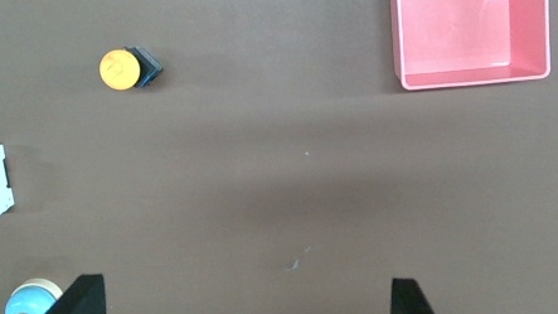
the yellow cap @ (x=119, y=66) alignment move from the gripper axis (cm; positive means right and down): [-14.7, -6.9]
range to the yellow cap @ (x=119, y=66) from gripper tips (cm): 35.6
